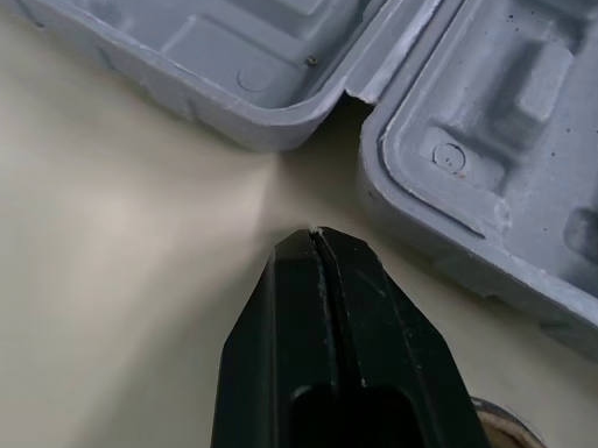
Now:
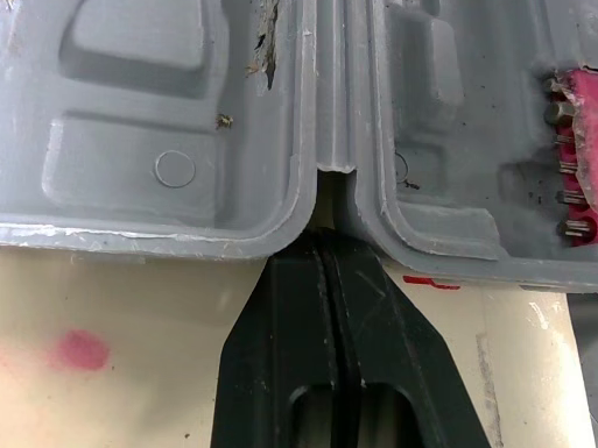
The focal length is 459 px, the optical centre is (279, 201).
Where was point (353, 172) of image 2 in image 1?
moved
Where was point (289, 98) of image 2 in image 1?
moved
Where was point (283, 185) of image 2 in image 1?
moved
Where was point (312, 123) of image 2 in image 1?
moved
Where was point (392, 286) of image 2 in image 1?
on the gripper
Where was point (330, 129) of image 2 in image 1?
moved
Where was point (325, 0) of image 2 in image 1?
moved
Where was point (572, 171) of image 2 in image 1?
out of view
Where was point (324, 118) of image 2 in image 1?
moved
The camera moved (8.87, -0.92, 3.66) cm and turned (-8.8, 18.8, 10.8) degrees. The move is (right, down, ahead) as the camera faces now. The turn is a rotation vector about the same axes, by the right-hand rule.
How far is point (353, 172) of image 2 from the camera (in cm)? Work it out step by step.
In image 1: it moved, so can't triangulate
Depth by eye ≈ 8.4 cm
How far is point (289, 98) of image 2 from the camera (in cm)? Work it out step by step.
In image 1: it moved, so can't triangulate
Depth by eye ≈ 8.7 cm
